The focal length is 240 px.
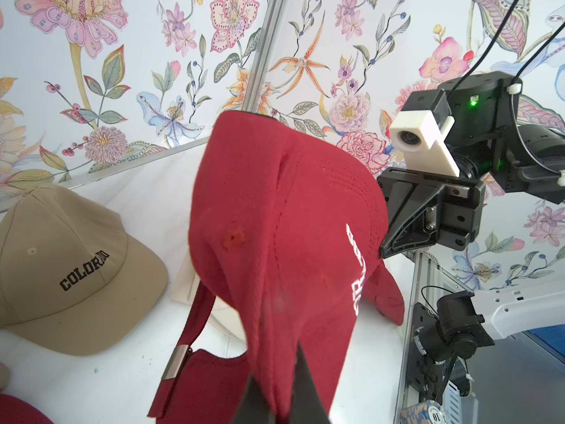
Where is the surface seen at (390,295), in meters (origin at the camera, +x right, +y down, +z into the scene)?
(0.217, 0.156, 0.480)

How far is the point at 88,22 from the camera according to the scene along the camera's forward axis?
38.8 cm

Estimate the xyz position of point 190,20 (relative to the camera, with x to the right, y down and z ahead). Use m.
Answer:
(-0.206, -0.403, 0.526)

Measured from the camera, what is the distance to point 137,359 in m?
0.33

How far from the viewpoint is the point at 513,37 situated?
488 mm

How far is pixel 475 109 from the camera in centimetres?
24.8

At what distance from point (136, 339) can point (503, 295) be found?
595 millimetres

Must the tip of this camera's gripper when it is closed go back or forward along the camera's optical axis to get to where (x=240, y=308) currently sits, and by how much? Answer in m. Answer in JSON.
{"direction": "back", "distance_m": 0.024}

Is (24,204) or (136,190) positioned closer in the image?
(24,204)

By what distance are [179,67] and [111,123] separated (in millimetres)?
201

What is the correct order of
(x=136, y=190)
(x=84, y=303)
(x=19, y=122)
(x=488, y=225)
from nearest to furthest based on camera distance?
(x=84, y=303)
(x=19, y=122)
(x=136, y=190)
(x=488, y=225)

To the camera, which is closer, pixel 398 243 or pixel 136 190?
pixel 398 243

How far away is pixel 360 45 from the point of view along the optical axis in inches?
24.66

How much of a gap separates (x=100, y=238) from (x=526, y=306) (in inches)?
26.76

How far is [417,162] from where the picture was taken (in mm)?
249

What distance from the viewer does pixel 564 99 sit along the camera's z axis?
0.49m

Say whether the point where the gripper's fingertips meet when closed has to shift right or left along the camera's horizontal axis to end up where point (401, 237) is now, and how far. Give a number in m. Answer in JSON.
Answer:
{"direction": "right", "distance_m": 0.120}

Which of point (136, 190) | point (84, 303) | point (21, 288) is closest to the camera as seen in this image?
point (21, 288)

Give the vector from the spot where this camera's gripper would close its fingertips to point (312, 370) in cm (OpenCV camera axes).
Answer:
(1.2, 1.2, 0.2)

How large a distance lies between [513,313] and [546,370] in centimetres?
45.9

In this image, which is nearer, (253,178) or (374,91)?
(253,178)

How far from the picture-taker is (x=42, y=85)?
0.38 meters

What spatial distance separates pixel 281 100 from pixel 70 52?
0.55m

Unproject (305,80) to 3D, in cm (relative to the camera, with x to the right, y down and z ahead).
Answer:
(7.4, -38.6, 73.4)

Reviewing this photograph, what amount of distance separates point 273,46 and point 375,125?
1.300 feet

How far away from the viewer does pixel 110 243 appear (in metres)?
0.38

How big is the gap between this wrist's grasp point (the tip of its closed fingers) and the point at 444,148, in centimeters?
21.9
